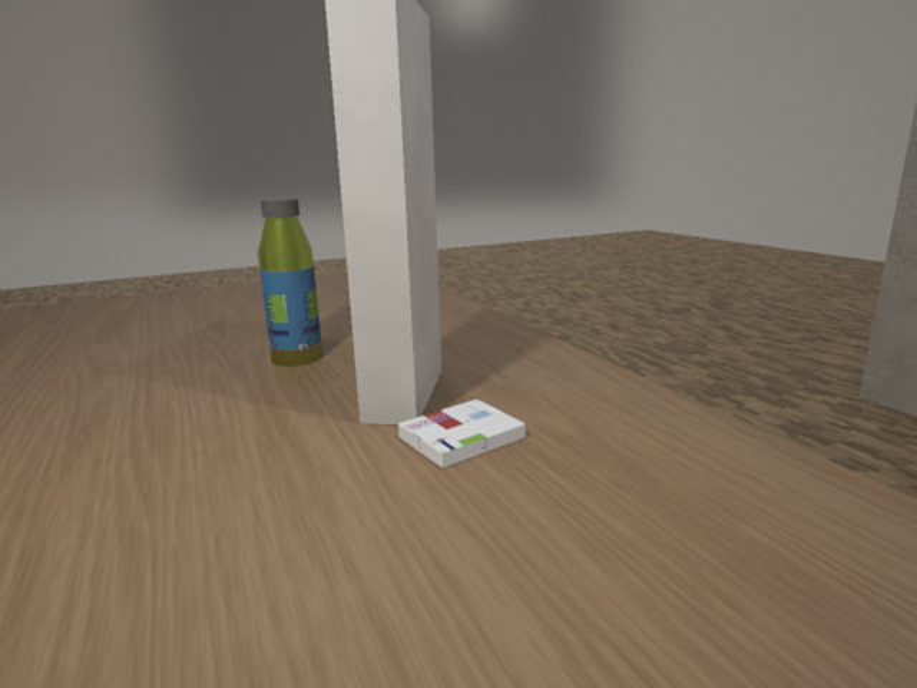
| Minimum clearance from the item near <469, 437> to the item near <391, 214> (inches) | 0.3 |
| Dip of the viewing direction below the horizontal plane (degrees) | 18 |
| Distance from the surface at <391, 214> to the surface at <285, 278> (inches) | 6.7 |
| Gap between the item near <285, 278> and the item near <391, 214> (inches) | 3.1 |
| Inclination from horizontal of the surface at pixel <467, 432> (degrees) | 0 |
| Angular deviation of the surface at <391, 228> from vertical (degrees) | 0 |
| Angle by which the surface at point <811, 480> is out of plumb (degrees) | 90 |
